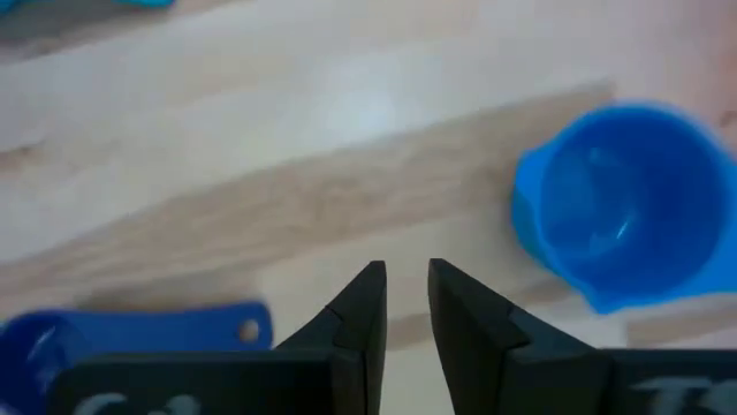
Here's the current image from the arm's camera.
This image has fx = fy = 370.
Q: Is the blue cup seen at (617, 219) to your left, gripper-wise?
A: No.
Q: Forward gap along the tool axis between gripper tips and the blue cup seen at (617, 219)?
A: 7.2 cm.
